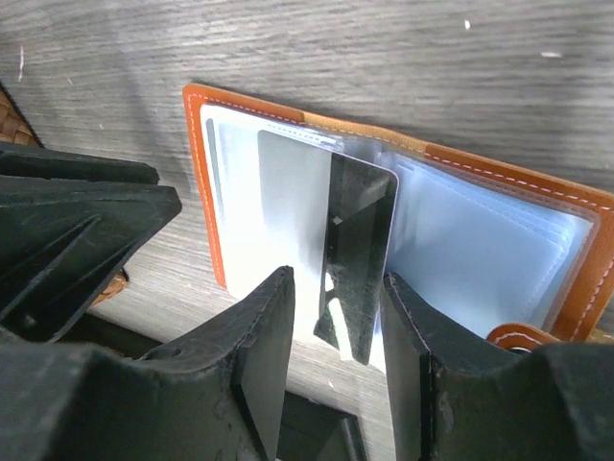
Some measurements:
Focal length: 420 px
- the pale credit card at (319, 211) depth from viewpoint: 0.147 meters
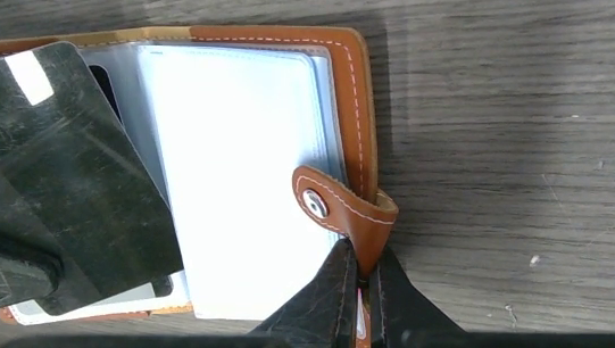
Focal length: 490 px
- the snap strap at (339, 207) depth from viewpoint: 0.128 meters
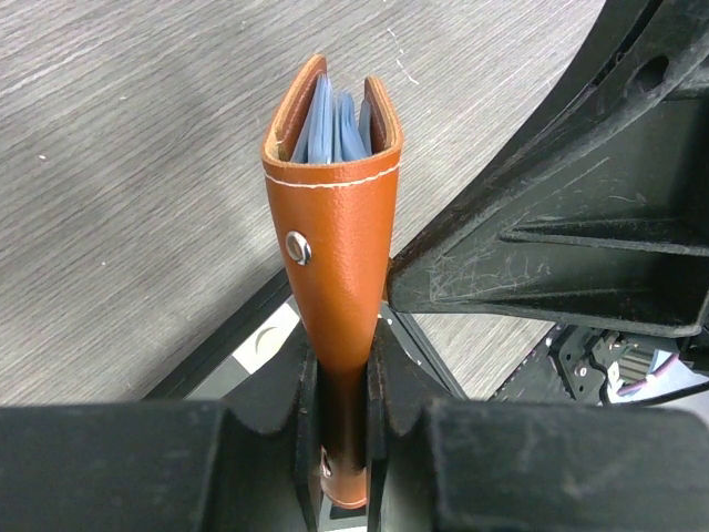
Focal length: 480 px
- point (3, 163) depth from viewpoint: 0.201 meters
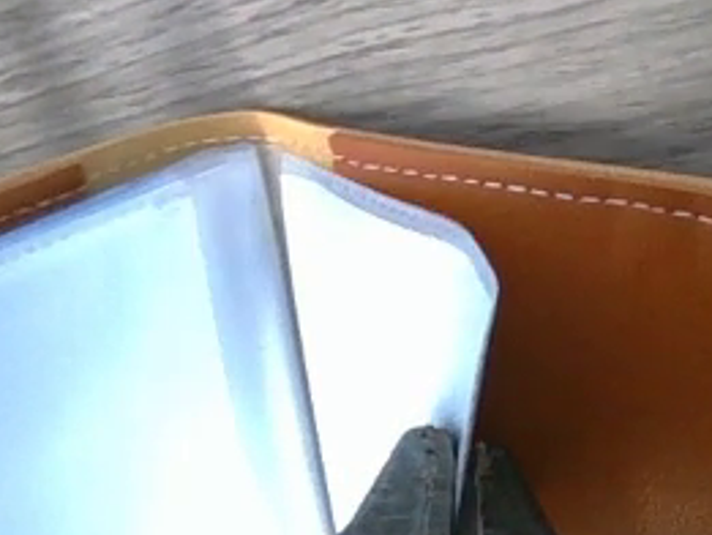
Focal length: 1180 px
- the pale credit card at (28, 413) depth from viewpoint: 0.144 meters
